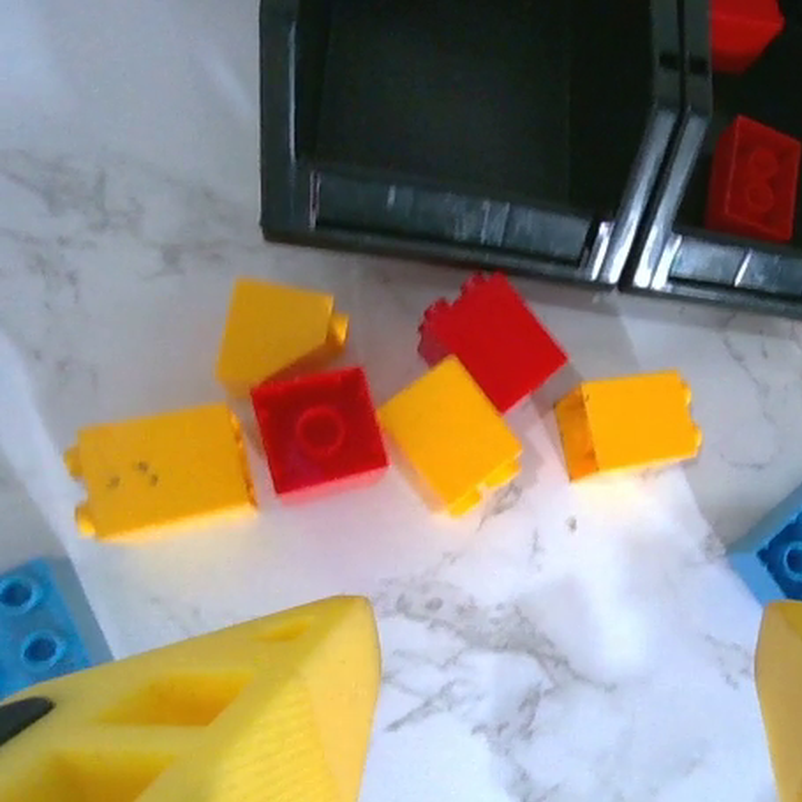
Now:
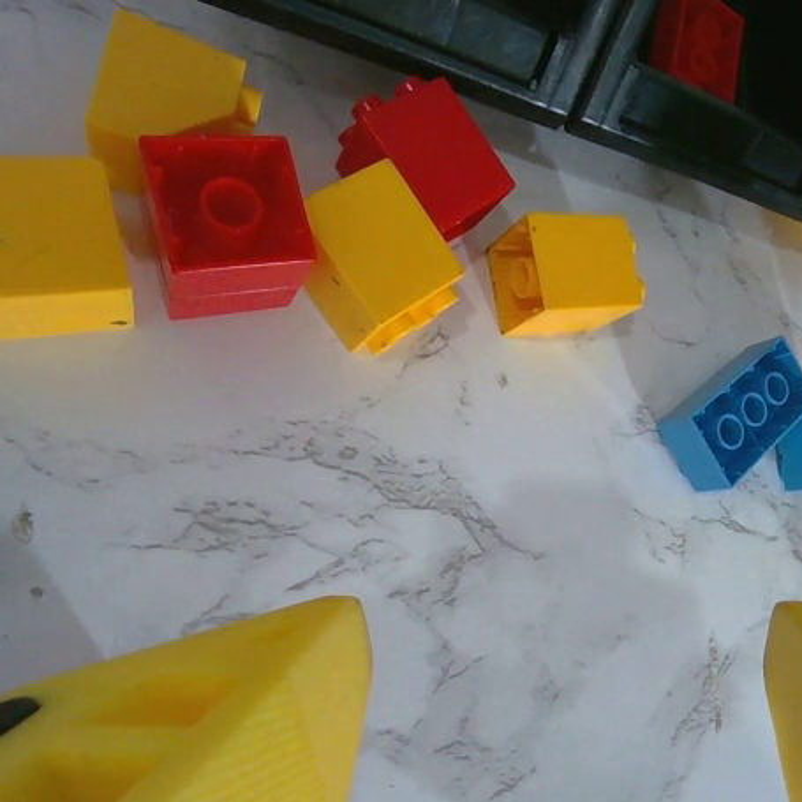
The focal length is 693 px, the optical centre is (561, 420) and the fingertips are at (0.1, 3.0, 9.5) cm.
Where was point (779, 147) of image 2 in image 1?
out of view
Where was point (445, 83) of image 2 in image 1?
[502, 276]
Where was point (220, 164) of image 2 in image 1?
[310, 398]
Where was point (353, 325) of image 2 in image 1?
[431, 498]
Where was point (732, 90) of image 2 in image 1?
[790, 218]
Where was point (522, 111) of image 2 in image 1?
[576, 285]
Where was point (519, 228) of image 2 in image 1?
[577, 392]
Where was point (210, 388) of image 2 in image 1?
[319, 558]
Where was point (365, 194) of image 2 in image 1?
[433, 391]
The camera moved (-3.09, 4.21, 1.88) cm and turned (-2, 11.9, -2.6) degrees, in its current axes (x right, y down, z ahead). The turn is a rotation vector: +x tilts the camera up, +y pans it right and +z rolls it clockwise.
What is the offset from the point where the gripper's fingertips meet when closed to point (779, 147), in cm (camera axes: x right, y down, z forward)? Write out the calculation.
Same point in image 1: out of view, so can't triangulate
Depth by eye ~ 26.3 cm
Right of the camera ~ 8.4 cm
Down from the camera ~ -10.5 cm
From the fingertips = (right, down, depth) - fingertips = (8.4, -10.5, 26.3) - (0.1, 3.0, 9.5) = (8.3, -13.5, 16.8) cm
Would the fingertips close on that exact spot? no
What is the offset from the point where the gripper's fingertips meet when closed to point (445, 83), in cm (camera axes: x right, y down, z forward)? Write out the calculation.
Same point in image 1: (502, 276)
Lens distortion: small
Corrected for the turn = (502, 276) rotated by (2, -11.9, 2.6) degrees = (359, 238)
Parallax in y = 238 - 83 = 155 px
Pixels from centre = 238 - 420 = -182 px
Depth = (focal length * move down - pixels from centre * move ahead) / parallax = (693 * 4.21 - (-182) * 1.88) / 155 = (2917.53 - (-342.16)) / 155 = 3259.69 / 155 = 21.0 cm
Right of the camera = (x - centre x) * depth / focal length = (445 - 561) * 21.0 / 693 = -3.5 cm
Down from the camera = (y - centre y) * depth / focal length = (83 - 420) * 21.0 / 693 = -10.2 cm
From the fingertips = (right, down, depth) - fingertips = (-3.5, -10.2, 21.0) - (0.1, 3.0, 9.5) = (-3.6, -13.2, 11.5) cm
Would the fingertips close on that exact spot? no
